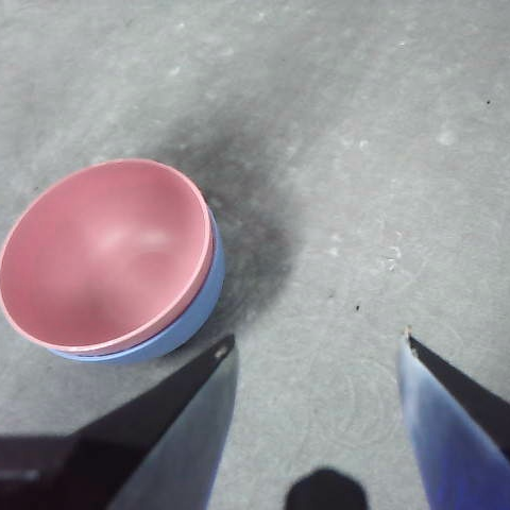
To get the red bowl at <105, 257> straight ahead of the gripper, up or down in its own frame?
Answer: down
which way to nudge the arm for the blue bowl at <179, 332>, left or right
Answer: left
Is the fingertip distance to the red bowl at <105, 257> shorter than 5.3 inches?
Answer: nope
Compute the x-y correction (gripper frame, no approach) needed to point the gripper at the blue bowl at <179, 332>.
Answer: left by 3.6 inches / down by 3.6 inches
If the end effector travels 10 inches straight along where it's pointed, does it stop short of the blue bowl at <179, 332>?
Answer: nope
